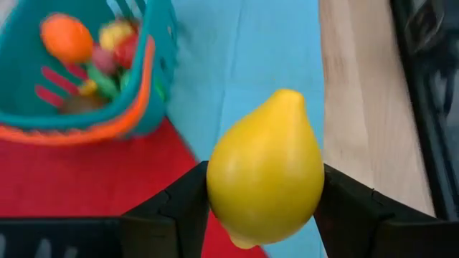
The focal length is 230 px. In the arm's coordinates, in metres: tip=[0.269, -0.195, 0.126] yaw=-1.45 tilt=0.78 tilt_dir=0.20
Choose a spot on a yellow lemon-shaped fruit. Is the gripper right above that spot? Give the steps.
Yellow lemon-shaped fruit: at (265, 169)
Spot straight below the gripper: (253, 172)
Offset right in the picture: about 0.004 m
Offset up in the picture: about -0.009 m
Picture right, in the arm's axes = (cos(yaw), sin(yaw)) = (cos(-1.45), sin(-1.45)) = (0.121, -0.993)
Picture up, in the arm's axes = (-sin(yaw), cos(yaw)) = (0.993, 0.121)
Move = offset right * picture right + offset up * picture up = 0.004 * (0.121, -0.993) + (-0.009) * (0.993, 0.121) = (-0.008, -0.005) m
Goal = tip + move = (0.269, -0.195) + (-0.008, -0.005) = (0.261, -0.200) m
Length of the move = sqrt((-0.008)^2 + (-0.005)^2) = 0.009 m
Lined up (within 0.02 m)? 0.009 < 0.02, so yes
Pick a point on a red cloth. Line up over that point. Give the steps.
Red cloth: at (95, 179)
Spot straight below the gripper: (253, 172)
Offset right in the picture: about -0.178 m
Offset up in the picture: about 0.033 m (as if seen from straight overhead; perspective puts the point's pixel below the landing spot)
Picture right, in the arm's axes = (cos(yaw), sin(yaw)) = (cos(-1.45), sin(-1.45)) = (0.121, -0.993)
Picture up, in the arm's axes = (-sin(yaw), cos(yaw)) = (0.993, 0.121)
Move = offset right * picture right + offset up * picture up = -0.178 * (0.121, -0.993) + 0.033 * (0.993, 0.121) = (0.011, 0.181) m
Goal = tip + move = (0.269, -0.195) + (0.011, 0.181) = (0.280, -0.014) m
Length of the move = sqrt(0.011^2 + 0.181^2) = 0.181 m
Lined up before the move (within 0.02 m)? 0.181 >= 0.02, so no
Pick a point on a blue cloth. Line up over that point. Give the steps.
Blue cloth: at (249, 39)
Spot straight below the gripper: (253, 172)
Offset right in the picture: about 0.004 m
Offset up in the picture: about 0.212 m
Picture right, in the arm's axes = (cos(yaw), sin(yaw)) = (cos(-1.45), sin(-1.45)) = (0.121, -0.993)
Picture up, in the arm's axes = (-sin(yaw), cos(yaw)) = (0.993, 0.121)
Move = offset right * picture right + offset up * picture up = 0.004 * (0.121, -0.993) + 0.212 * (0.993, 0.121) = (0.211, 0.022) m
Goal = tip + move = (0.269, -0.195) + (0.211, 0.022) = (0.480, -0.173) m
Length of the move = sqrt(0.211^2 + 0.022^2) = 0.212 m
Lined up before the move (within 0.02 m)? 0.212 >= 0.02, so no
